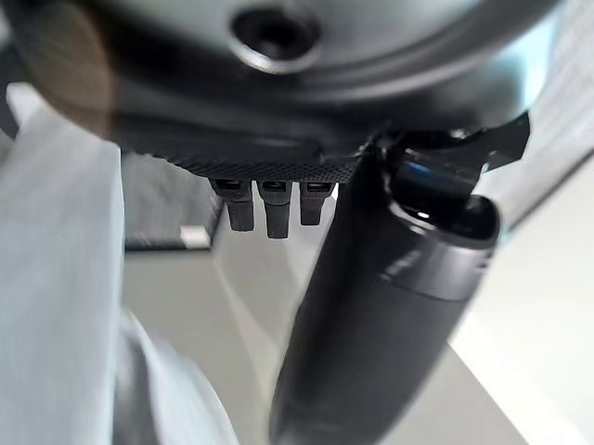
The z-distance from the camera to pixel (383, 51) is 0.048 m.
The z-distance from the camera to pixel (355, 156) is 0.067 m.
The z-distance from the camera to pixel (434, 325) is 0.064 m.
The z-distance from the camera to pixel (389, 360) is 0.068 m.
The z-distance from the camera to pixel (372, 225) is 0.060 m.
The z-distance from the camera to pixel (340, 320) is 0.068 m.
